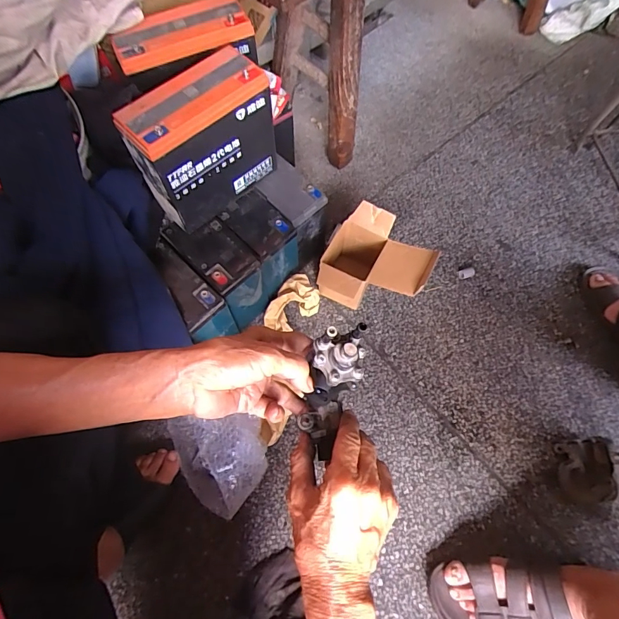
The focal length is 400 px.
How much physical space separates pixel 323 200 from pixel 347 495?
478 millimetres

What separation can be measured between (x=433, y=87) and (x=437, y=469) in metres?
0.875

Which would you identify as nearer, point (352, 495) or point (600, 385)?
point (352, 495)

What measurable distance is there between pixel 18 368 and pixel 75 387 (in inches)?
2.02

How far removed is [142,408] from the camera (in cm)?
30.2

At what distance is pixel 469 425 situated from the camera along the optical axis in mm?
654

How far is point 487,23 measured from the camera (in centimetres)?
105.5

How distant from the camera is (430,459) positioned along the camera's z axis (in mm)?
634

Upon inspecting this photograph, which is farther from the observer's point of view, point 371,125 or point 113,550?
point 371,125

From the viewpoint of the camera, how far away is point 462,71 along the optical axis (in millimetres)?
1002

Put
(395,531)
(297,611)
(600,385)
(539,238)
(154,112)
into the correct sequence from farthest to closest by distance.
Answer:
(539,238) → (600,385) → (395,531) → (297,611) → (154,112)

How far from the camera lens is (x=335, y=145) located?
82.9cm

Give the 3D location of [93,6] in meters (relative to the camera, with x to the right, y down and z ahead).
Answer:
(-0.266, -0.375, 0.494)

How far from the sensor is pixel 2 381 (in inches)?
11.69

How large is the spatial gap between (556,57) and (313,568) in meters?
1.269

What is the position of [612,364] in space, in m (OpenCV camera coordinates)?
(0.523, 0.094, 0.689)

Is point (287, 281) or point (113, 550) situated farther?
point (287, 281)

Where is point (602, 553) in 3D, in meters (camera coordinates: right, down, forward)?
(0.424, 0.353, 0.578)

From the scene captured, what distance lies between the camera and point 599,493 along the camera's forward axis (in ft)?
1.912

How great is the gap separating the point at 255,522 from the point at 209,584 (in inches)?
3.94

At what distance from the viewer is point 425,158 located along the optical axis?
2.916 feet

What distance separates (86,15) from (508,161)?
0.818m

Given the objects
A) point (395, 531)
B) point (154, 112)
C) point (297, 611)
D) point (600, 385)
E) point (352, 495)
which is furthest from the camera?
point (600, 385)
